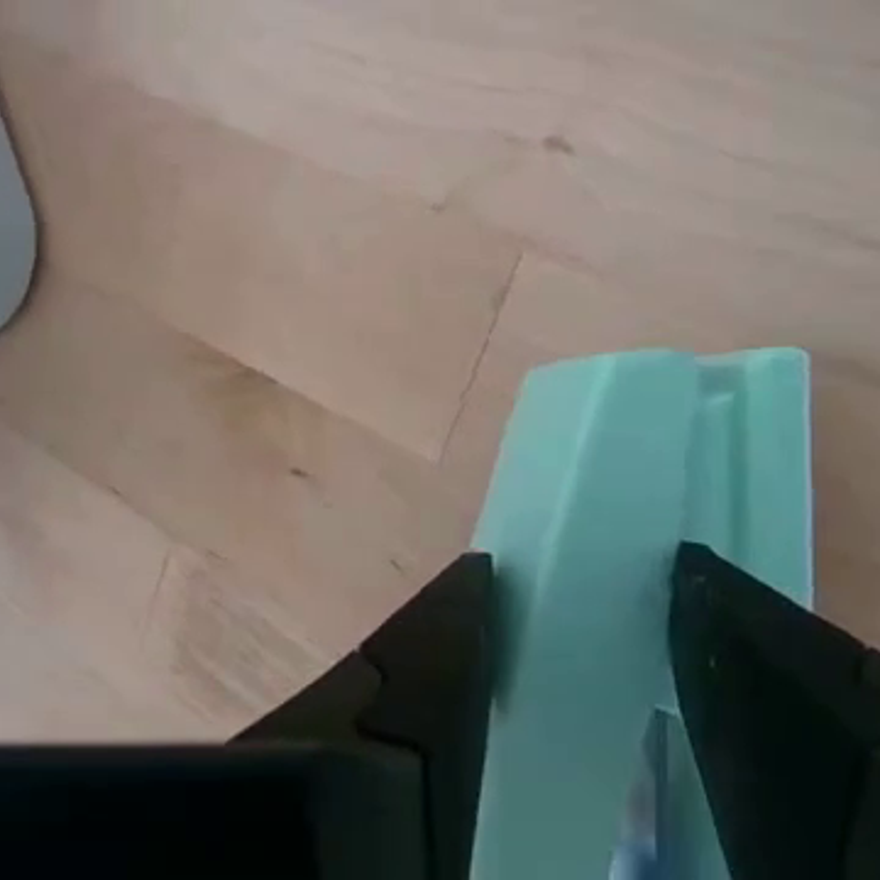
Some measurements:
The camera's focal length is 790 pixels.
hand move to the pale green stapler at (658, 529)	right: 1.1 centimetres, up: 0.7 centimetres and forward: 0.1 centimetres
